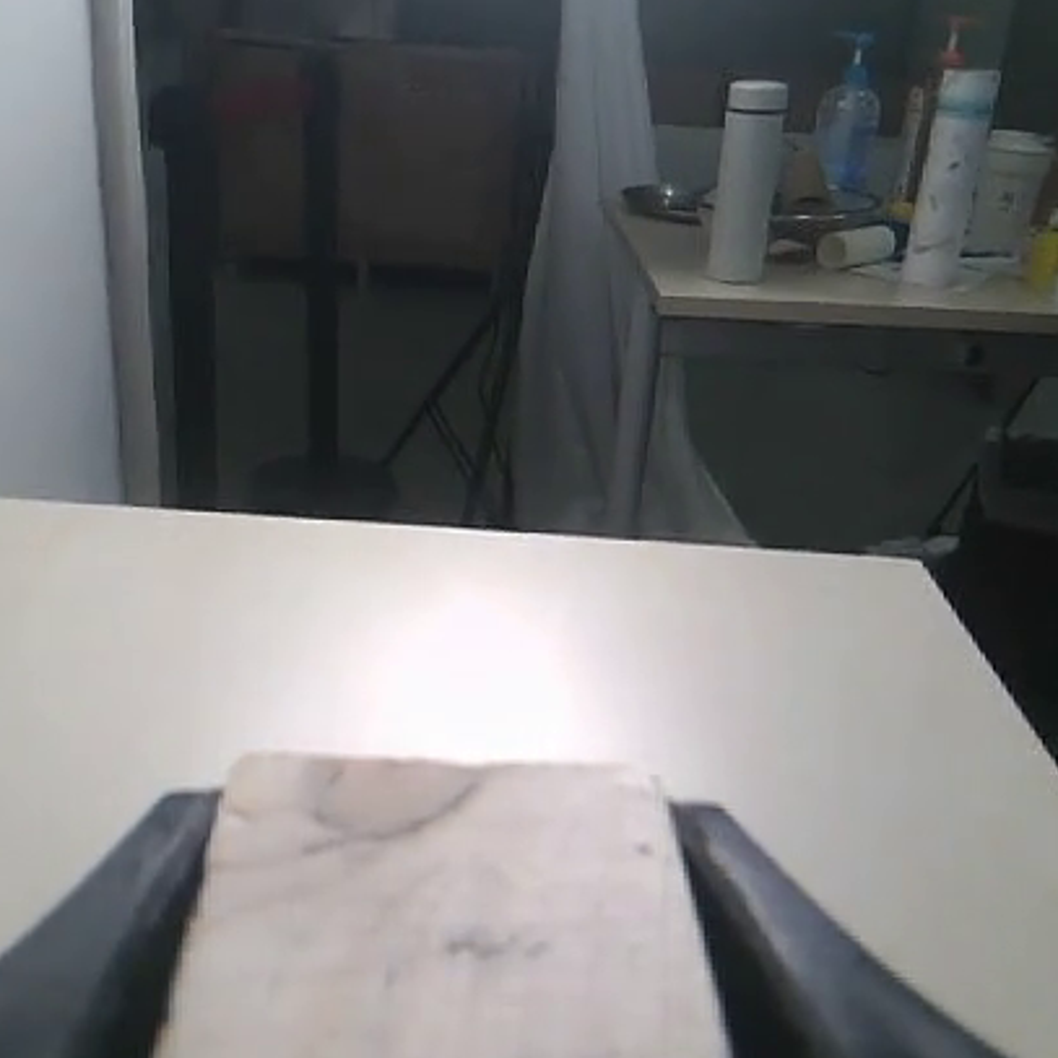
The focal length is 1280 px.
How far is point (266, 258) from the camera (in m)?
3.315
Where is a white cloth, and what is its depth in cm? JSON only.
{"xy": [580, 289], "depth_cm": 224.4}
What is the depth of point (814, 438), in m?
3.021
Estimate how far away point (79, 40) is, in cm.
122.0
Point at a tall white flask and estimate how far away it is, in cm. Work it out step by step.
Position in the image: (752, 139)
Edges: (736, 280), (760, 82)
Size in pixels = √((760 − 736)² + (280 − 82)²) = 199 px
Physical size ≈ 23.0 cm
Distance from the camera = focal length × physical size ÷ size in pixels = 1280 × 23.0 ÷ 199 = 147.9 cm
